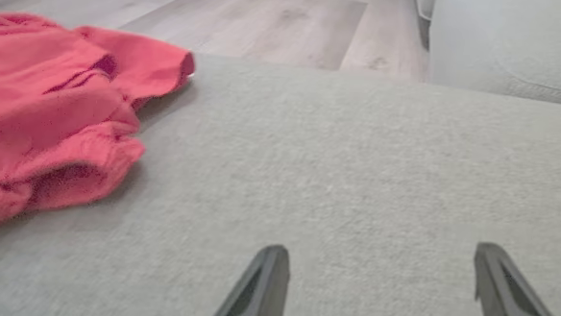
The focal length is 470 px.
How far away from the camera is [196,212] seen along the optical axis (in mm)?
220

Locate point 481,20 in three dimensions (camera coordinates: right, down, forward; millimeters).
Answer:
(338, -235, 777)

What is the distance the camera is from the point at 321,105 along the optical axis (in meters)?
0.328

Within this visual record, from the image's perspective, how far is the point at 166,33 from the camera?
166.8cm

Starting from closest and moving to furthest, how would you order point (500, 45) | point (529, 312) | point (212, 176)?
1. point (529, 312)
2. point (212, 176)
3. point (500, 45)

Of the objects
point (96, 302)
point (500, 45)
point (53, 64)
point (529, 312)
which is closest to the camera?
point (529, 312)

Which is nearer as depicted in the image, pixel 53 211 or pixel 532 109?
pixel 53 211

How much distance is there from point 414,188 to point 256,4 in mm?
1950

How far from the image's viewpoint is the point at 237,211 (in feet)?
0.722

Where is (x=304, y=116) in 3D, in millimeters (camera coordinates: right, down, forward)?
(16, -26, 309)

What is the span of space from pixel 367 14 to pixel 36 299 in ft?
6.821

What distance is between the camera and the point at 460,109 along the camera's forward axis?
1.102 feet

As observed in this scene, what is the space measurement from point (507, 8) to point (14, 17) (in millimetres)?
726

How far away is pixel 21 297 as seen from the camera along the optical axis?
18.2 centimetres

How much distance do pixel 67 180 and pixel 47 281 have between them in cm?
5.4

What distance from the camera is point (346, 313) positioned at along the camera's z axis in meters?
0.168

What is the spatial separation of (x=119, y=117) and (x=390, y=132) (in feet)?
0.492

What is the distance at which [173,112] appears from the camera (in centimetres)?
31.2

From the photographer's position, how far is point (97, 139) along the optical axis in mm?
222

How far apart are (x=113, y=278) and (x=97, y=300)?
0.035 ft

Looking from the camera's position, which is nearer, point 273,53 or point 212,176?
point 212,176

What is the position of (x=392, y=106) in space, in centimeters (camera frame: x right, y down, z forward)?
(7.9, -3.7, 33.1)

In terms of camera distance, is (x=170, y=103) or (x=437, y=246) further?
(x=170, y=103)
